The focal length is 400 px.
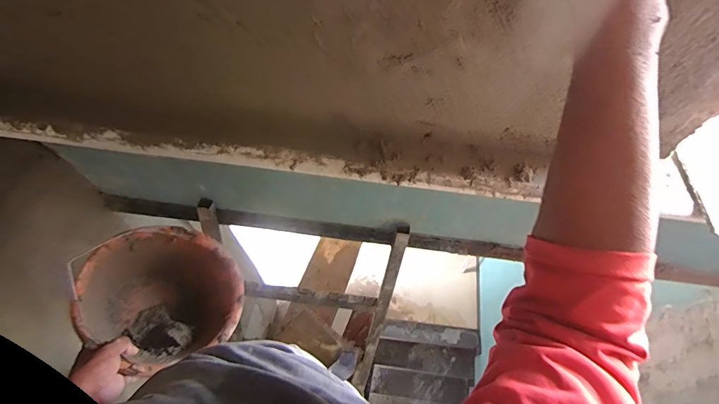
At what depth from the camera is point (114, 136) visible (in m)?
0.64

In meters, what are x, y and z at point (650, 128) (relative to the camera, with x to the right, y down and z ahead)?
(0.191, -0.048, 0.263)

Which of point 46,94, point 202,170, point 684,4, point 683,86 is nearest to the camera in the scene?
point 684,4

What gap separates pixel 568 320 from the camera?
297mm

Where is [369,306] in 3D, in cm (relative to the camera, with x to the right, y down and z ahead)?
(3.0, 33.0, 126.4)

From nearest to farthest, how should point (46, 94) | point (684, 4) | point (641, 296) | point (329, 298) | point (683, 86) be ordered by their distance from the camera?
point (641, 296)
point (684, 4)
point (683, 86)
point (46, 94)
point (329, 298)

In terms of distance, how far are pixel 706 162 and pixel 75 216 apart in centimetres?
184.5

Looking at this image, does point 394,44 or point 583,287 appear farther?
point 394,44

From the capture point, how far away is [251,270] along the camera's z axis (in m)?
2.44

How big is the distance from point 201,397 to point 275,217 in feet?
2.51

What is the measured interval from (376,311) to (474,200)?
1.619 feet

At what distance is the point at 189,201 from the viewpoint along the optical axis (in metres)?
1.10

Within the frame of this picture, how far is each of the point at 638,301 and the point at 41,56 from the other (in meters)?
0.84

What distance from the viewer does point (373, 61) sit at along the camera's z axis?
0.52 metres

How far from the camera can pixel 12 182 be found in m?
0.79

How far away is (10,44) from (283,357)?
24.85 inches

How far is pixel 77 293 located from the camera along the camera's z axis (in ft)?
2.04

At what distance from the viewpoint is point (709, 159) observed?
122.0 centimetres

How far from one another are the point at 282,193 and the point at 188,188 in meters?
0.26

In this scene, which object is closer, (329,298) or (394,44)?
(394,44)

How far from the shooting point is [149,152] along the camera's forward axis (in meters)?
0.65

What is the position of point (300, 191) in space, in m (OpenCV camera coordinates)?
(-0.146, -0.025, 0.996)

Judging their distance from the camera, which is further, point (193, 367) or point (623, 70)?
point (193, 367)
